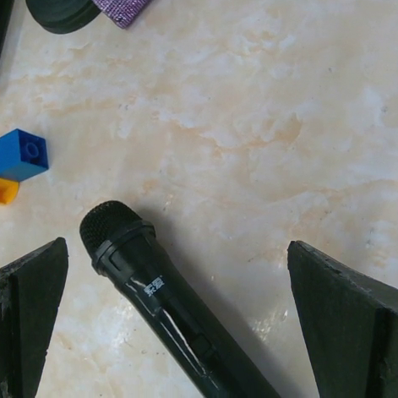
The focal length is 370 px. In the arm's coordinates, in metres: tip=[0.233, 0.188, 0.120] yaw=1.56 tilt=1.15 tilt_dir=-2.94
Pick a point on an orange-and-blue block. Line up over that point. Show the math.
Orange-and-blue block: pixel (1, 165)
Going straight down, the gripper lands at: (248, 262)
Error right in the image ≈ -0.205 m
Error up in the image ≈ 0.084 m
Image right, in the arm's axes = (cos(yaw), sin(yaw)) = (cos(1.56), sin(1.56)) = (0.011, 1.000)
Image up, in the arm's axes = (-sin(yaw), cos(yaw)) = (-1.000, 0.011)
Move = error right * image right + error up * image up = -0.205 * (0.011, 1.000) + 0.084 * (-1.000, 0.011) = (-0.086, -0.204) m
Goal = tip + move = (0.233, 0.188) + (-0.086, -0.204) = (0.147, -0.016) m
Length of the move = sqrt((-0.086)^2 + (-0.204)^2) = 0.221 m
Already lined up (within 0.02 m)? 0.221 >= 0.02, so no
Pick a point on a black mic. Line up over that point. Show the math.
Black mic: pixel (166, 305)
Going straight down, the gripper lands at: (248, 262)
Error right in the image ≈ -0.042 m
Error up in the image ≈ -0.027 m
Image right, in the arm's axes = (cos(yaw), sin(yaw)) = (cos(1.56), sin(1.56)) = (0.011, 1.000)
Image up, in the arm's axes = (-sin(yaw), cos(yaw)) = (-1.000, 0.011)
Move = error right * image right + error up * image up = -0.042 * (0.011, 1.000) + (-0.027) * (-1.000, 0.011) = (0.027, -0.042) m
Goal = tip + move = (0.233, 0.188) + (0.027, -0.042) = (0.260, 0.146) m
Length of the move = sqrt(0.027^2 + (-0.042)^2) = 0.050 m
Already lined up (within 0.02 m)? 0.050 >= 0.02, so no
